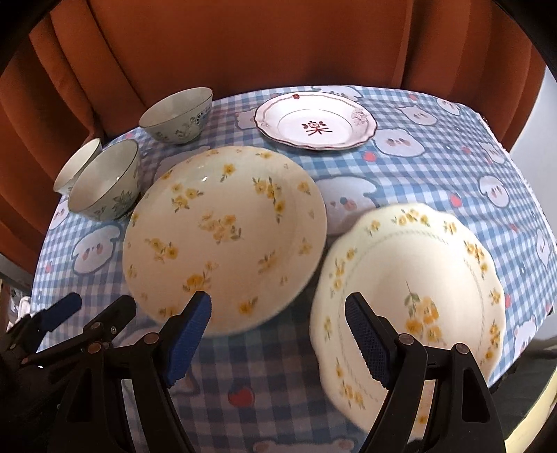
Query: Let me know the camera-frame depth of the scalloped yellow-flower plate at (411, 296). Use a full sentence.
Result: The range from the camera to the scalloped yellow-flower plate at (411, 296) is 16.2 cm.
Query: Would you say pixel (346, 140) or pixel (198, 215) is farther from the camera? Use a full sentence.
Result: Of the pair pixel (346, 140) and pixel (198, 215), the one farther out is pixel (346, 140).
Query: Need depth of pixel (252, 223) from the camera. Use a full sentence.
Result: Seen from the camera, pixel (252, 223) lies at a depth of 20.8 cm.
